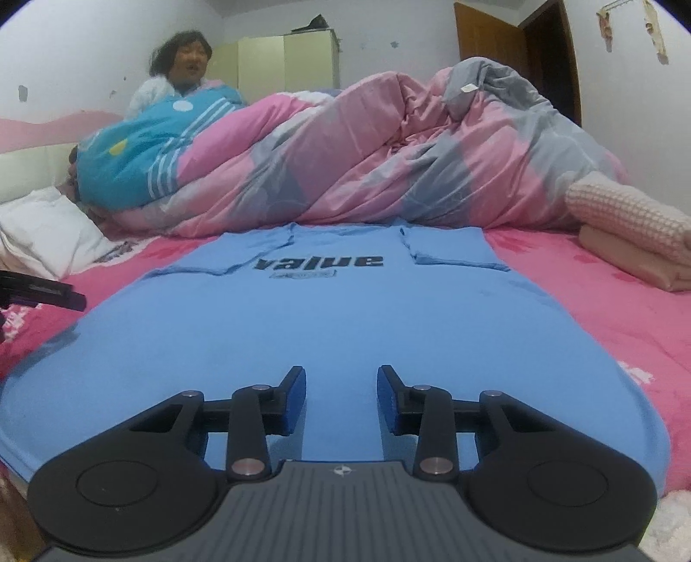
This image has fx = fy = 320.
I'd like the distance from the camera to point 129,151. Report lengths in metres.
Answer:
Maybe 0.593m.
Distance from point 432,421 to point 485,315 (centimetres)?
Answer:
Roughly 18.8cm.
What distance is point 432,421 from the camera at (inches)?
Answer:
Around 3.1in.
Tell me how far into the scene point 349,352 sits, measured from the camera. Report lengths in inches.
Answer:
Around 8.3in.
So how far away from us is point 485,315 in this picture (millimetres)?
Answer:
It's 242mm away.
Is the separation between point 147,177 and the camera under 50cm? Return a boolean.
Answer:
false
